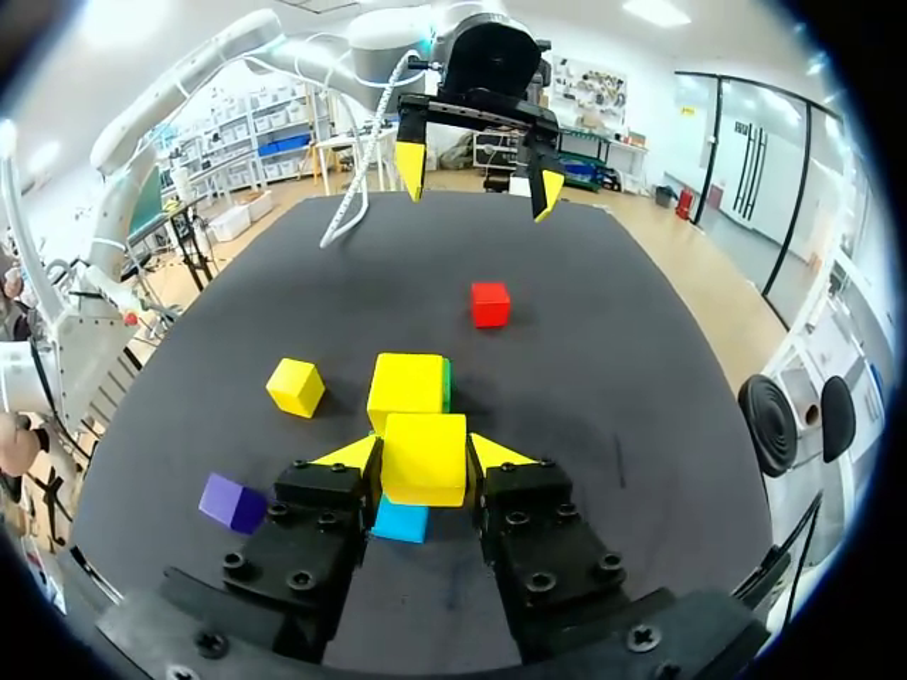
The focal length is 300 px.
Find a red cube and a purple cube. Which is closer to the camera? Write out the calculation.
Red cube: at (489, 296), depth ≈ 26.3 cm
Purple cube: at (231, 503), depth ≈ 12.4 cm
Depths: 12.4 < 26.3
Answer: purple cube
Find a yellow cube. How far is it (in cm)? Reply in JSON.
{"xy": [294, 386], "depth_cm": 19.2}
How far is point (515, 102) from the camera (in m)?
0.19
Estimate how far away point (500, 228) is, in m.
0.43
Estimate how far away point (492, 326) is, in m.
0.28
